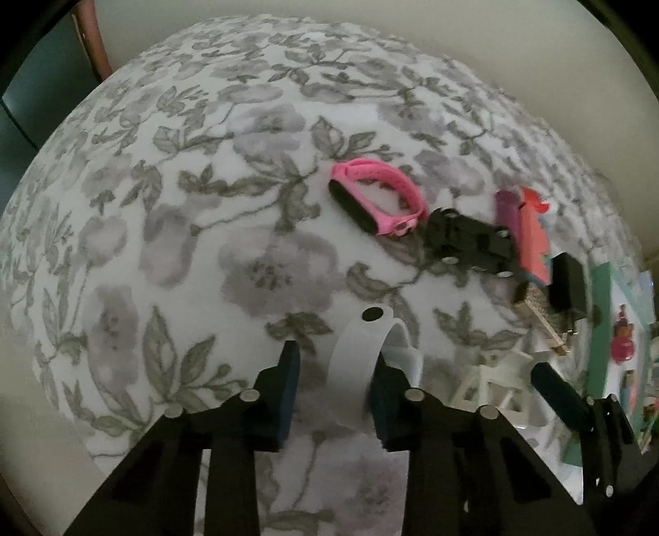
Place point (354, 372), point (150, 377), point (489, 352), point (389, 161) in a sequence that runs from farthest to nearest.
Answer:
point (389, 161)
point (489, 352)
point (150, 377)
point (354, 372)

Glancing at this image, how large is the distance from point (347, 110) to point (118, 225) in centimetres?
22.0

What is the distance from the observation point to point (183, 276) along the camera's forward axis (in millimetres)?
142

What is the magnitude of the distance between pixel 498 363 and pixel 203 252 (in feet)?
0.66

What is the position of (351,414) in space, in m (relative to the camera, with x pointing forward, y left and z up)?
(0.098, -0.010, -0.057)

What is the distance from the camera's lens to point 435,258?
6.33 inches

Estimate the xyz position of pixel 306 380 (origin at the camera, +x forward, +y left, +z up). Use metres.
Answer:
(0.133, 0.012, -0.054)

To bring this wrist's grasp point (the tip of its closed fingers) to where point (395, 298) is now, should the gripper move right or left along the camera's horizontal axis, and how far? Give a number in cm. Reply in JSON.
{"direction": "right", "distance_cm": 4.1}

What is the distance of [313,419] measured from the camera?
0.418 ft

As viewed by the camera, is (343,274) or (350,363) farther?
(343,274)

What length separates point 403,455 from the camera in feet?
0.41

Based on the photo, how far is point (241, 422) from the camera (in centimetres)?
6.7

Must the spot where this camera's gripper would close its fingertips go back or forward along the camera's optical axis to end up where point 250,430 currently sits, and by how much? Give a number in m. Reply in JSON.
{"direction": "back", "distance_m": 0.065}

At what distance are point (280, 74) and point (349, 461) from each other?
0.36 meters

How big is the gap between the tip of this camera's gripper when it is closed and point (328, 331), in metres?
0.01

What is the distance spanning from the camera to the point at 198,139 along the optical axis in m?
0.17

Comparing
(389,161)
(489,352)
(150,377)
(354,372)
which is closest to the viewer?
(354,372)

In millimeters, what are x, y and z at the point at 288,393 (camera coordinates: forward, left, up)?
(86, 14, -41)

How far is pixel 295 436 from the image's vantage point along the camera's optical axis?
123 millimetres

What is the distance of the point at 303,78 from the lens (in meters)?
0.21

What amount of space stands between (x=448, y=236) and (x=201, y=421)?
0.16m

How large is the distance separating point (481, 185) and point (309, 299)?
0.18 m

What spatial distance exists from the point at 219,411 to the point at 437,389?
0.412ft

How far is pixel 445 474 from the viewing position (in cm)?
4.5

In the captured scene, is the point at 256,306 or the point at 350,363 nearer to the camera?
the point at 350,363

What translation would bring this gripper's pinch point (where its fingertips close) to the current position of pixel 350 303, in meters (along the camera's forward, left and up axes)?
(0.017, -0.013, 0.023)

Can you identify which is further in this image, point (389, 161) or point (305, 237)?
point (389, 161)
